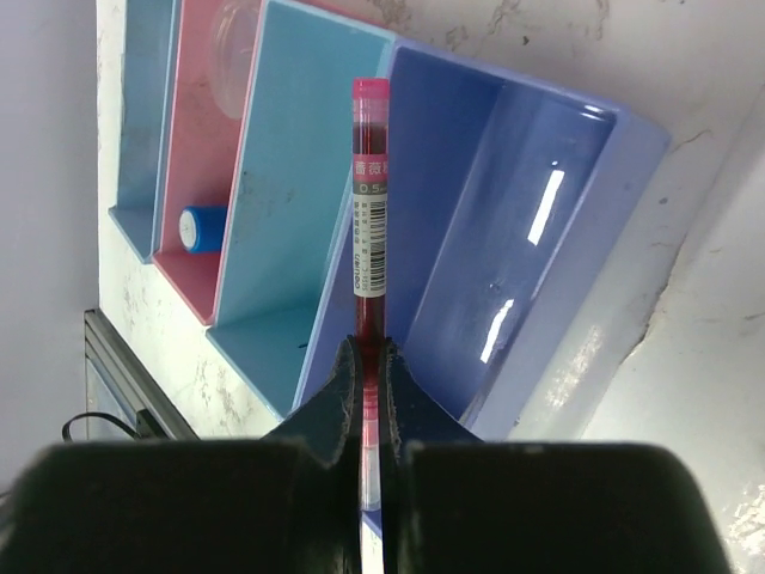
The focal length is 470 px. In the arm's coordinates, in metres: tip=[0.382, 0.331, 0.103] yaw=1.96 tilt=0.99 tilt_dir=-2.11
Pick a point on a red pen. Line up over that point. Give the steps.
Red pen: at (371, 90)
Where the gripper would land: (503, 314)
Offset right in the picture ≈ 0.014 m, after correcting for the viewing angle (in raw pixels, the point is left of the landing spot)
Offset up in the picture ≈ 0.074 m
Picture right, in the arm's axes = (cos(yaw), sin(yaw)) = (cos(1.96), sin(1.96)) = (-0.379, 0.925)
Picture up, in the arm's axes = (-sin(yaw), cos(yaw)) = (-0.925, -0.379)
Move = offset right * picture right + offset up * picture up = 0.014 * (-0.379, 0.925) + 0.074 * (-0.925, -0.379) = (-0.074, -0.015) m
Target = tip + move = (0.382, 0.331) + (-0.074, -0.015) = (0.308, 0.316) m
Distance to move = sqrt((-0.074)^2 + (-0.015)^2) = 0.076 m
Lined up before the move (within 0.02 m)? 0.076 >= 0.02, so no
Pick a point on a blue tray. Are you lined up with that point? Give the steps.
Blue tray: at (150, 20)
Where the gripper would land: (503, 314)
Offset right in the picture ≈ -0.208 m
Offset up in the picture ≈ 0.165 m
Picture right, in the arm's axes = (cos(yaw), sin(yaw)) = (cos(1.96), sin(1.96)) = (-0.379, 0.925)
Picture up, in the arm's axes = (-sin(yaw), cos(yaw)) = (-0.925, -0.379)
Move = offset right * picture right + offset up * picture up = -0.208 * (-0.379, 0.925) + 0.165 * (-0.925, -0.379) = (-0.074, -0.255) m
Target = tip + move = (0.382, 0.331) + (-0.074, -0.255) = (0.308, 0.076) m
Distance to move = sqrt((-0.074)^2 + (-0.255)^2) = 0.266 m
Lined up (within 0.02 m)? 0.266 >= 0.02, so no
